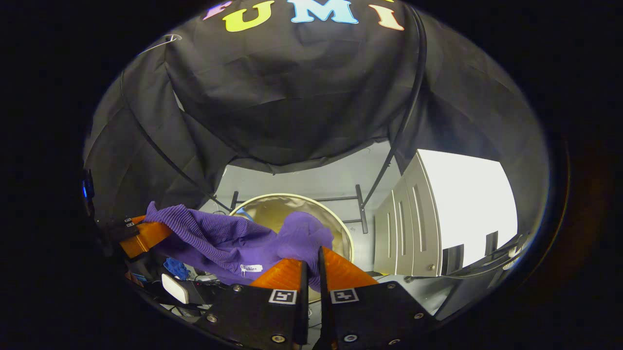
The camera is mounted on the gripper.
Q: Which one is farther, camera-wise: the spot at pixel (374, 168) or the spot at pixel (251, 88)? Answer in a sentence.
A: Of the spot at pixel (374, 168) and the spot at pixel (251, 88), the one with the larger depth is the spot at pixel (374, 168).
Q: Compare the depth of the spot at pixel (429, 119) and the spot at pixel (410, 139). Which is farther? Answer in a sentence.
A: In terms of distance to the camera, between the spot at pixel (429, 119) and the spot at pixel (410, 139) the larger belongs to the spot at pixel (410, 139).
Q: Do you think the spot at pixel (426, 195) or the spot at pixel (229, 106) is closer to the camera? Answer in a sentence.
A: Checking the spot at pixel (426, 195) against the spot at pixel (229, 106), the one with less depth is the spot at pixel (426, 195).
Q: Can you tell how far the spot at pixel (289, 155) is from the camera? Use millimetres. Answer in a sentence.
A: From where the picture was taken, the spot at pixel (289, 155) is about 884 mm away.
